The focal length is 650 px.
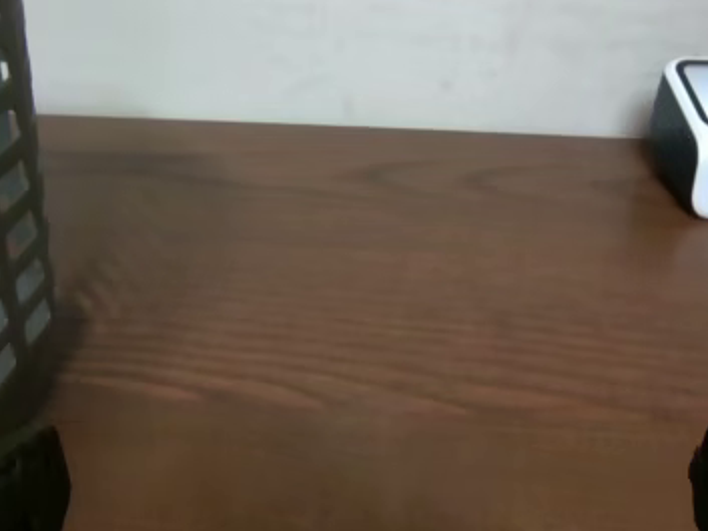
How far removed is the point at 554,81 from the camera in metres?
0.576

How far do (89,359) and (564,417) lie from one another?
0.808 ft

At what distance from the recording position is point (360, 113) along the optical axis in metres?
0.610

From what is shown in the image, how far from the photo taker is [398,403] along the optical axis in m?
0.327

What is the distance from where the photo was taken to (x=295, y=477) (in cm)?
29.0

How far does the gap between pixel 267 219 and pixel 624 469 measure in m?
0.287

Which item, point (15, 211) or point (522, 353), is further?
point (522, 353)

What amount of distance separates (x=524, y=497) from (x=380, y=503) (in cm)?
6.2

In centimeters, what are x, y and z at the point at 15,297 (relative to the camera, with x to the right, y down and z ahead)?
(-14.2, 1.3, 27.8)

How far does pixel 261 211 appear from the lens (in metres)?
0.482

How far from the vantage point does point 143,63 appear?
600 mm

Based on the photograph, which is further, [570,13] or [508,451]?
[570,13]

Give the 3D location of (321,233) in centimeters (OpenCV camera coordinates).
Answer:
(-2.2, -2.3, 45.8)

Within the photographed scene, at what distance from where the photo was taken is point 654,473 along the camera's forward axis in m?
0.291

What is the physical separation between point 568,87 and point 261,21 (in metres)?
0.282

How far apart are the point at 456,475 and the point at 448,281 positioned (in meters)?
0.147

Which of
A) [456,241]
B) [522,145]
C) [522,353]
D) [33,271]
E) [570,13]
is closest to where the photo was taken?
[33,271]

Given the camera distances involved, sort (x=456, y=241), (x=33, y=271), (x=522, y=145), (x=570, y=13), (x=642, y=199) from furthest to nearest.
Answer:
(x=522, y=145)
(x=570, y=13)
(x=642, y=199)
(x=456, y=241)
(x=33, y=271)

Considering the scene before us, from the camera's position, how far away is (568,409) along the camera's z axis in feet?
1.061

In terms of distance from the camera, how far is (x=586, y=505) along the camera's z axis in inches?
10.95

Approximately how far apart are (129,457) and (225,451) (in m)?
0.043

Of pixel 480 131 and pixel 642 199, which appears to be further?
pixel 480 131

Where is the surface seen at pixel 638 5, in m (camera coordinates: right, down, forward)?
(0.242, -0.221, 0.532)
